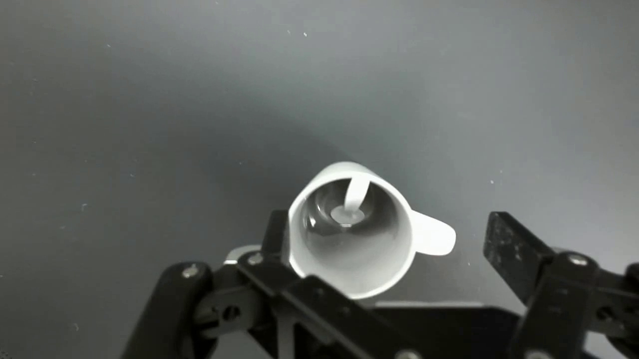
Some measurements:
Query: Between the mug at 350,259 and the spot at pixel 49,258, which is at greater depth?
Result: The spot at pixel 49,258 sits farther back.
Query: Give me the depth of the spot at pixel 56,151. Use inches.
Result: Maybe 14.7 in.
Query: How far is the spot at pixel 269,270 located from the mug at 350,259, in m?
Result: ~0.197 m
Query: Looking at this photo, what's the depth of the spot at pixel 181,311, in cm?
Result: About 9.1 cm from the camera.
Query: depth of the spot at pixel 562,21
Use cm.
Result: 32.1 cm from the camera.
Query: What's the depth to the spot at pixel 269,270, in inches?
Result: 4.3 in.
